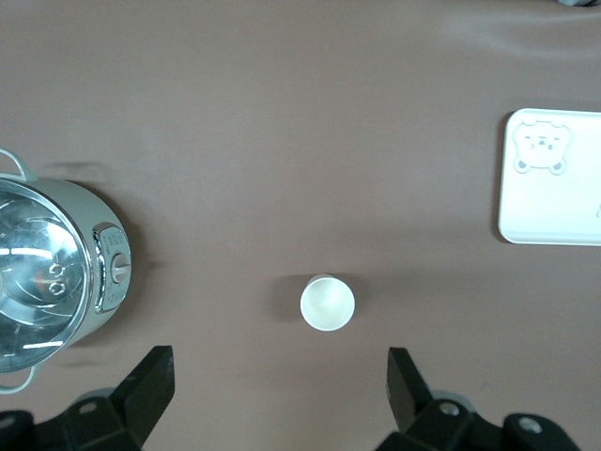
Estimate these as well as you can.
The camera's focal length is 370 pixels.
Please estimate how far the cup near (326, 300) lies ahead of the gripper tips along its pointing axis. It's 36.8 cm.
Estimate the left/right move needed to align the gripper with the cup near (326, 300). For the cup near (326, 300): 4.3 cm right.
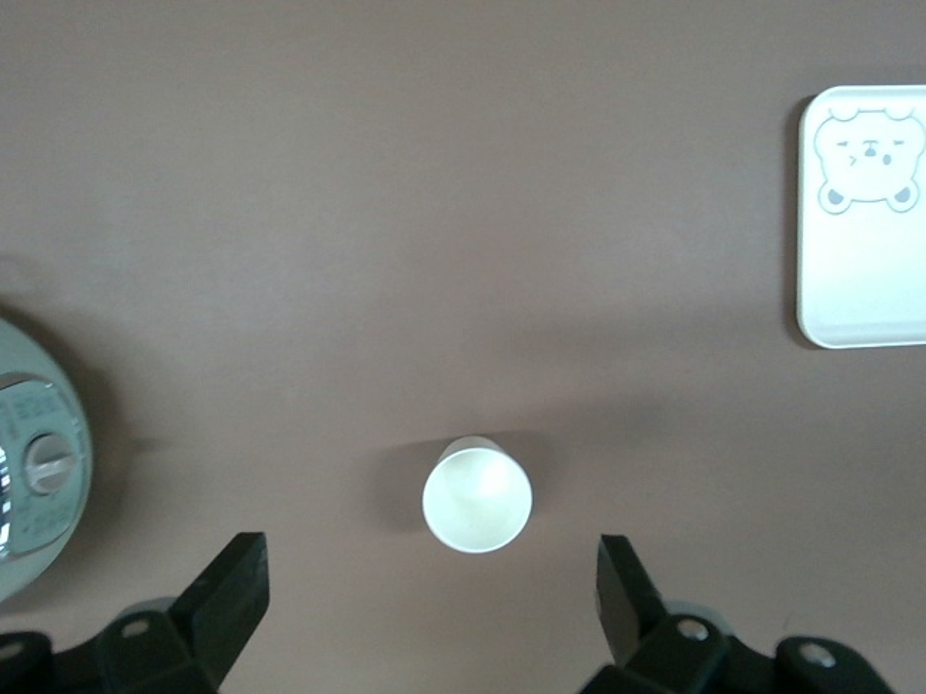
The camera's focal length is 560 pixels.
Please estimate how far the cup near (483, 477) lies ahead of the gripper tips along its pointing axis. It's 25.3 cm.
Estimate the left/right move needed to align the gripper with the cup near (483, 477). For the cup near (483, 477): 2.2 cm right.
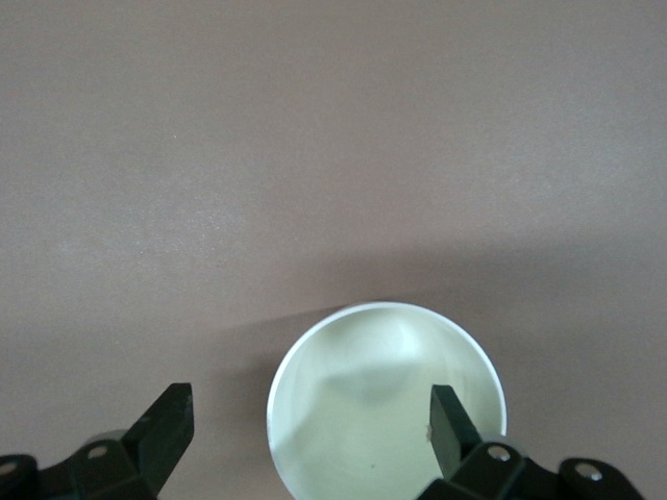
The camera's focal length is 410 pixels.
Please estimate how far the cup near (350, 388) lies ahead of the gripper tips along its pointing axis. It's 3.8 cm.
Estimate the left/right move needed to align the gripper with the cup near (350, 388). For the cup near (350, 388): 1.7 cm right.
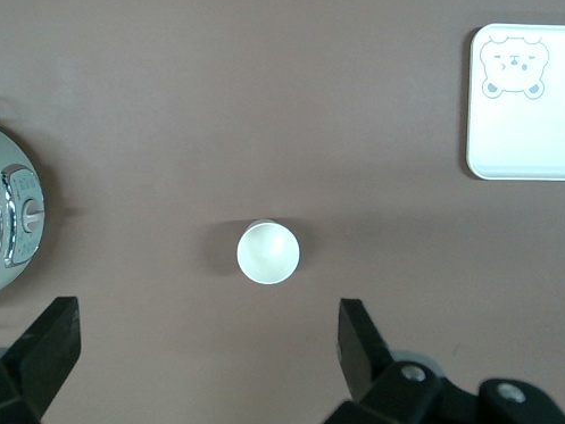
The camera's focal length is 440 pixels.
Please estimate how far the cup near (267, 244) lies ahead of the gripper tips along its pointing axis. It's 39.6 cm.
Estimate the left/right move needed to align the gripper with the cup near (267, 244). For the cup near (267, 244): 4.9 cm right.
